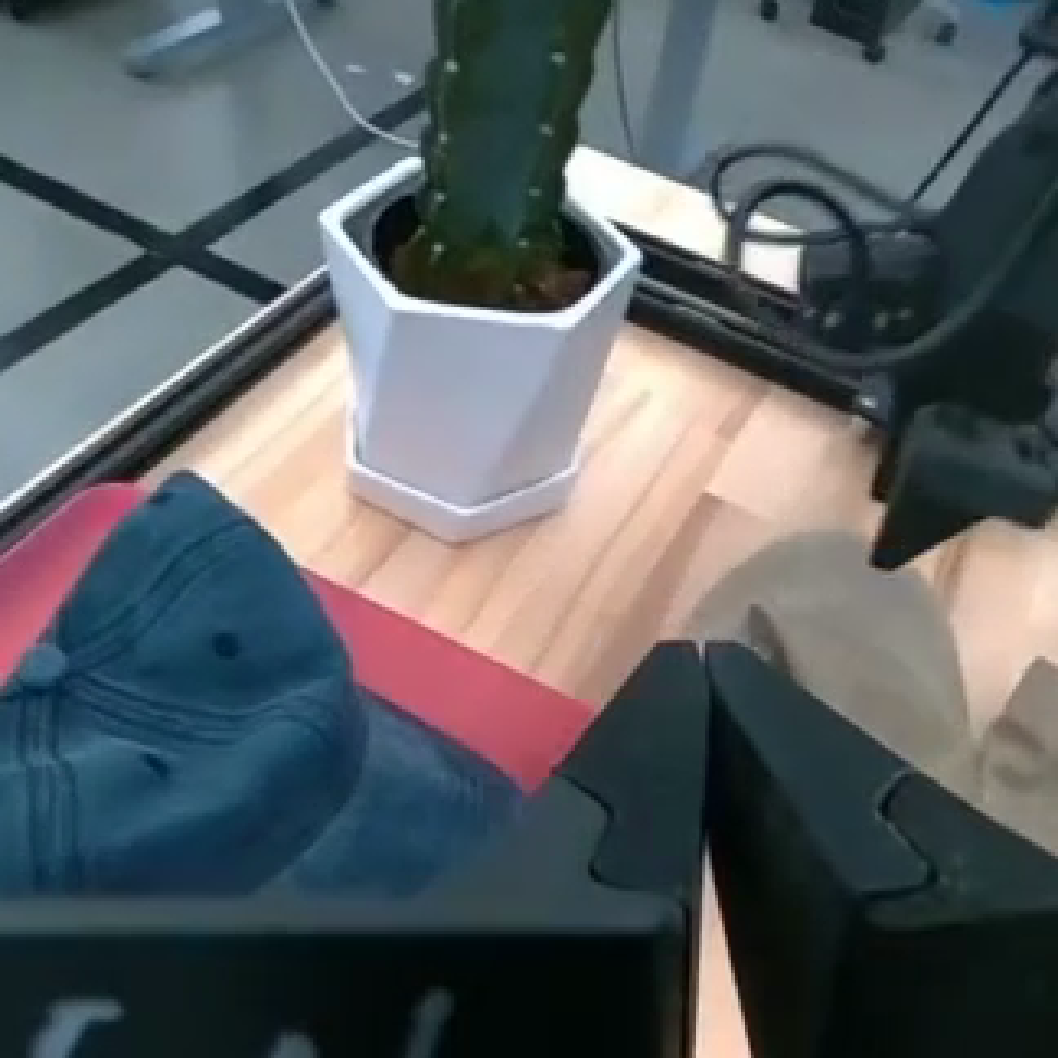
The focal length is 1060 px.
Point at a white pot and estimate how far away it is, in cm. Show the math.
Pixel: (475, 377)
Endpoints: (344, 325), (593, 394)
Size in pixels = sqrt((593 - 344)^2 + (394 - 325)^2) = 258 px
Physical size: about 12.0 cm
Distance = focal length * physical size / size in pixels = 1060 * 12.0 / 258 = 49.3 cm
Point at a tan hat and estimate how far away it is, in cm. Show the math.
Pixel: (837, 618)
Endpoints: (739, 566), (963, 695)
Size in pixels = sqrt((963 - 739)^2 + (695 - 566)^2) = 258 px
Physical size: about 12.6 cm
Distance = focal length * physical size / size in pixels = 1060 * 12.6 / 258 = 51.8 cm
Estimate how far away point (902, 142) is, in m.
2.972
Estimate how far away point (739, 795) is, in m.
0.085
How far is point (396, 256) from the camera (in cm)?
48.8
